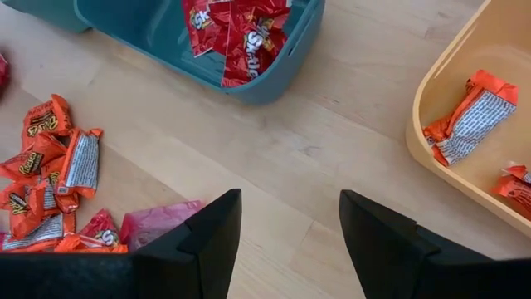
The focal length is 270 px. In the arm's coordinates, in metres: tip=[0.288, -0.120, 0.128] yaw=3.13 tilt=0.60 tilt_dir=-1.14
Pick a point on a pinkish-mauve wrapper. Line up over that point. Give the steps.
Pinkish-mauve wrapper: at (148, 223)
Going straight down, the gripper lands at: (322, 197)
Gap right in the image ≈ -0.171 m
Gap up in the image ≈ -0.026 m
Image right, in the arm's axes = (cos(yaw), sin(yaw)) = (cos(3.13), sin(3.13)) = (-1.000, 0.012)
Image up, in the arm's axes = (-sin(yaw), cos(yaw)) = (-0.012, -1.000)
Move = gap right × image right + gap up × image up = -0.171 × (-1.000, 0.012) + (-0.026) × (-0.012, -1.000) = (0.171, 0.024) m
Target = tip + move = (0.288, -0.120) + (0.171, 0.024) = (0.459, -0.096) m
Length of the move = √(0.171² + 0.024²) = 0.173 m
Lined up before moving (within 0.02 m)? 0.173 ≥ 0.02, so no
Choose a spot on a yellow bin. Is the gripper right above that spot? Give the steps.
Yellow bin: at (489, 46)
Going straight down, the gripper lands at: (322, 197)
Gap right in the image ≈ 0.139 m
Gap up in the image ≈ 0.120 m
Image right, in the arm's axes = (cos(yaw), sin(yaw)) = (cos(3.13), sin(3.13)) = (-1.000, 0.012)
Image up, in the arm's axes = (-sin(yaw), cos(yaw)) = (-0.012, -1.000)
Move = gap right × image right + gap up × image up = 0.139 × (-1.000, 0.012) + 0.120 × (-0.012, -1.000) = (-0.140, -0.118) m
Target = tip + move = (0.288, -0.120) + (-0.140, -0.118) = (0.148, -0.238) m
Length of the move = √((-0.140)² + (-0.118)²) = 0.183 m
Lined up (within 0.02 m)? 0.183 ≥ 0.02, so no
